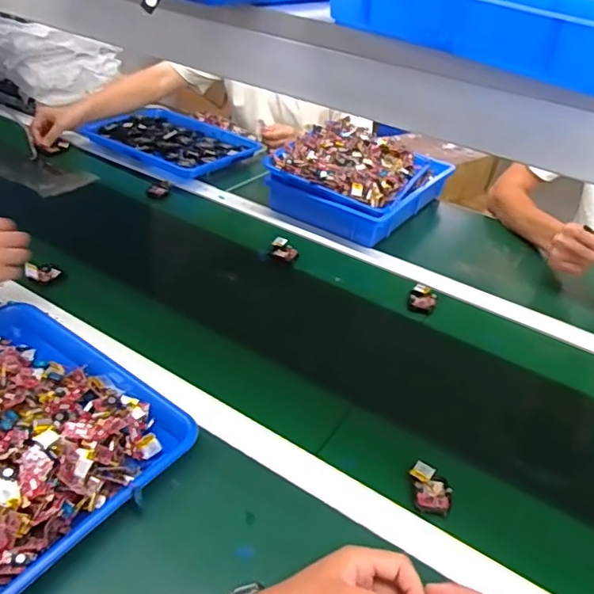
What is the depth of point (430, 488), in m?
0.566
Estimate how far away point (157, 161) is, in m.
1.222
